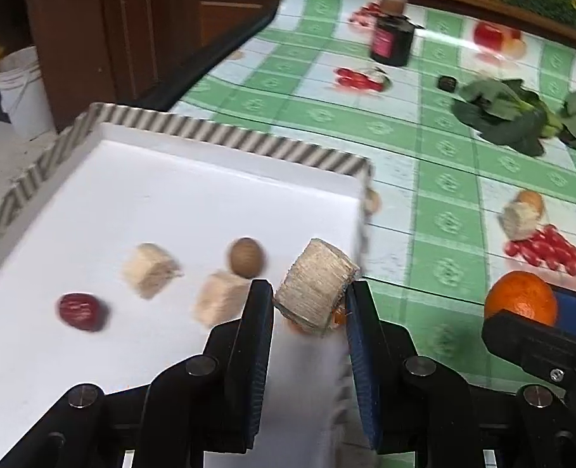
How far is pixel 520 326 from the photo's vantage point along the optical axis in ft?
0.403

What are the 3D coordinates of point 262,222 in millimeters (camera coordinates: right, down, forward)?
(-17, -8, 262)

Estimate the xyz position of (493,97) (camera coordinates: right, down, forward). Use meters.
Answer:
(0.218, -0.142, 0.355)

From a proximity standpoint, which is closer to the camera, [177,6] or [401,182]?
[401,182]

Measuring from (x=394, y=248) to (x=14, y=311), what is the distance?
250mm

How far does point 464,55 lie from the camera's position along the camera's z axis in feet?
1.629

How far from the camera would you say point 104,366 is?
0.600ft

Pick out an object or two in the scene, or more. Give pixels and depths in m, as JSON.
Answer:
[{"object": "dark red date", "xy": [82, 311], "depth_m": 0.186}, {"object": "brown round nut-like fruit", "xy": [246, 255], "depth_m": 0.220}]

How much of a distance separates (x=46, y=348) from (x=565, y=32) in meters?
1.456

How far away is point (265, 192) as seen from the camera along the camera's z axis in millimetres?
281

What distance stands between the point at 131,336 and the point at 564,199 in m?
0.376

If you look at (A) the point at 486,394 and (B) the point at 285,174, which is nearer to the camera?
(A) the point at 486,394

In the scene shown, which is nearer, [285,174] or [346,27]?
[285,174]

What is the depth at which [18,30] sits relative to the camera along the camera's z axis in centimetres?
138.3

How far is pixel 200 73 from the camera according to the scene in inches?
15.77

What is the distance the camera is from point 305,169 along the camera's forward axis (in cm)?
27.7

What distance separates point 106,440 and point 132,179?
0.237 meters

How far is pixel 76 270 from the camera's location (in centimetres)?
21.8
